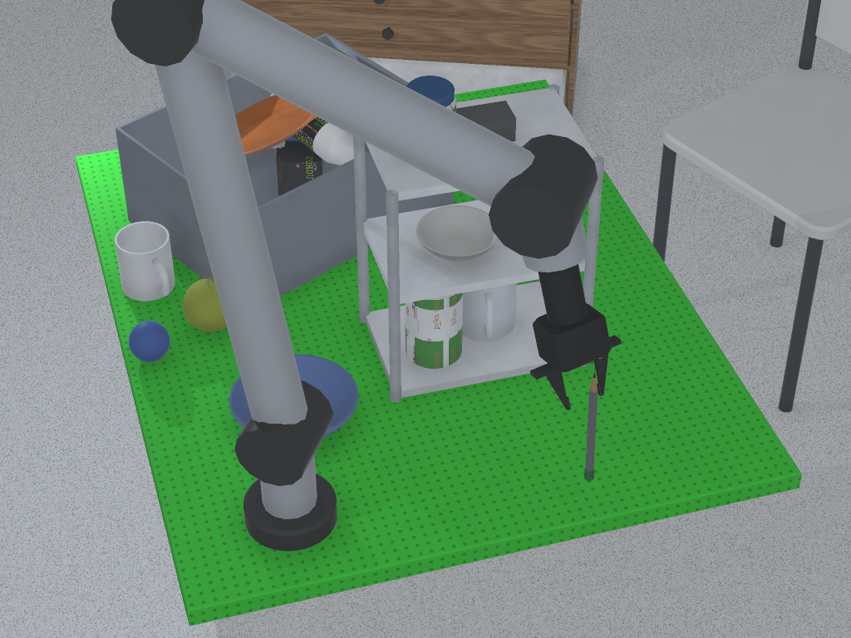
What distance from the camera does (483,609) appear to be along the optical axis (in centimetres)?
302.8

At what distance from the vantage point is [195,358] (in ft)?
7.836

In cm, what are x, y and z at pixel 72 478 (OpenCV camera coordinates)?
(-67.2, 30.3, 327.7)

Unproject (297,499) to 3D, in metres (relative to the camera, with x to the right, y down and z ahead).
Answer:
(-0.156, 0.220, 2.089)

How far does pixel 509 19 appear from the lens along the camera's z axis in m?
3.852

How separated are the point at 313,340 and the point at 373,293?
131 millimetres

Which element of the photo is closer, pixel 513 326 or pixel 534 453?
pixel 534 453

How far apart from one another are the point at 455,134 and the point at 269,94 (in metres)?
1.040

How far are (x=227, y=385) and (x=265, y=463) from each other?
33.3cm

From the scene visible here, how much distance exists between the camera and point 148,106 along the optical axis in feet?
13.967

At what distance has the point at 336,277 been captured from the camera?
99.37 inches

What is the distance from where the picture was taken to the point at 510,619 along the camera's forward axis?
301.1cm

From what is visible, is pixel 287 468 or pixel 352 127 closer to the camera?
pixel 352 127

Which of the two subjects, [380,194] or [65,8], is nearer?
[380,194]

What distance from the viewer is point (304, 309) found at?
2.469m

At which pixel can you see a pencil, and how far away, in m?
[591, 431], 1.880 m

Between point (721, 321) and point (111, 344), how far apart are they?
1278 millimetres

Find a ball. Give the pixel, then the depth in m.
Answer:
(149, 341), 2.345 m

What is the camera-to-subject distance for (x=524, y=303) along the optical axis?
2458mm
